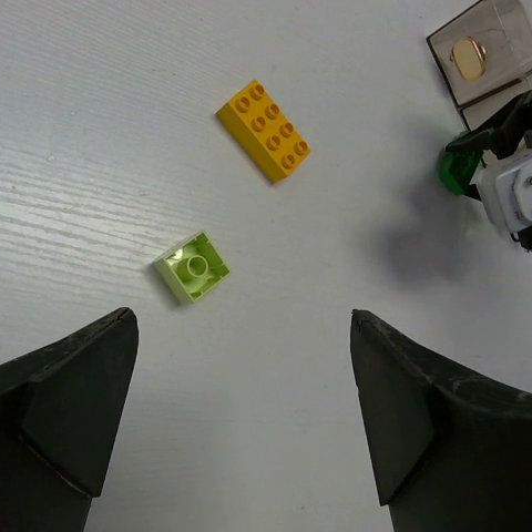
Question: Is the pale lime brick at x=194, y=266 positioned less than 300 mm from the arm's fingertips? Reply YES or NO.
Answer: YES.

Question: how far ahead of the gripper tips is the orange-yellow brick at x=265, y=130 along its axis
Answer in millimetres. Use a full sentence.
Answer: Measured along the approach axis, the fingertips are short of the orange-yellow brick at x=265, y=130 by 178 mm.

Question: Is the orange-yellow brick at x=265, y=130 left or right of the gripper, and by how much (millimetres)? Use a full sentence.
Answer: To line the gripper up with the orange-yellow brick at x=265, y=130, it needs to move 9 mm right.

